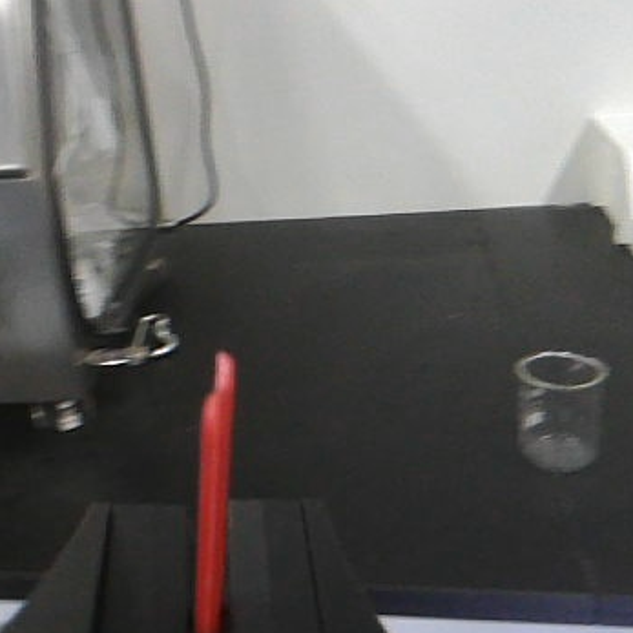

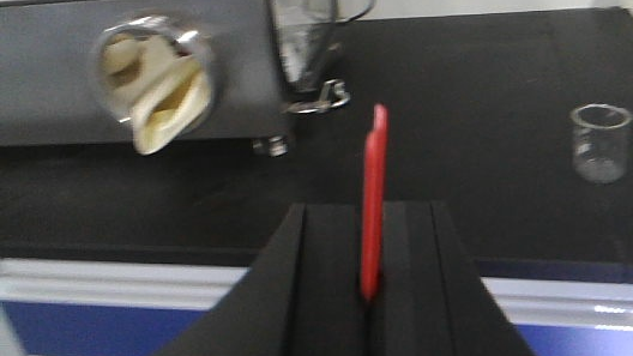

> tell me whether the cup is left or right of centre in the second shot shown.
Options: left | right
right
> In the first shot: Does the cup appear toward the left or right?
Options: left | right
right
